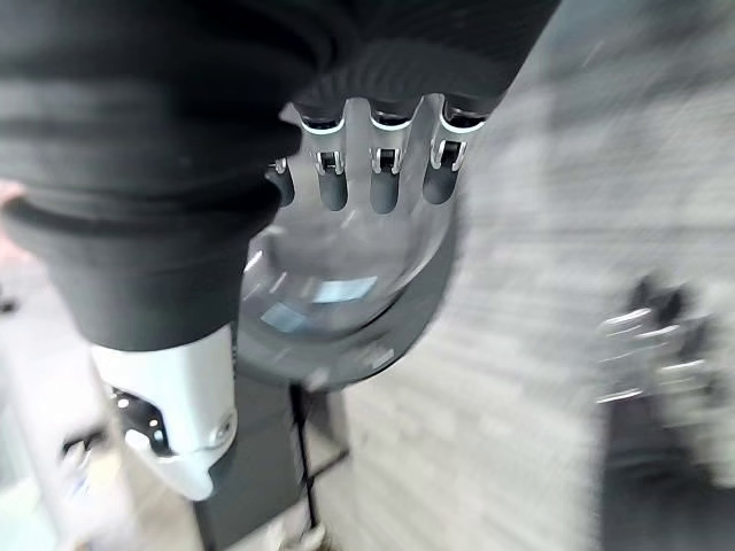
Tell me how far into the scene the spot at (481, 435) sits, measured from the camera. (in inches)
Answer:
34.4 inches.
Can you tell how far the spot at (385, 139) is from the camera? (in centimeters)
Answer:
15.7 centimeters.
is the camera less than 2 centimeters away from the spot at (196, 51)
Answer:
Nope.
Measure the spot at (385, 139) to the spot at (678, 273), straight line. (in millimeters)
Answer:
580 millimeters.
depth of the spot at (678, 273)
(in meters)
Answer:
0.517 meters.
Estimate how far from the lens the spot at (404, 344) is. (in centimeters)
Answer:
47.8 centimeters.
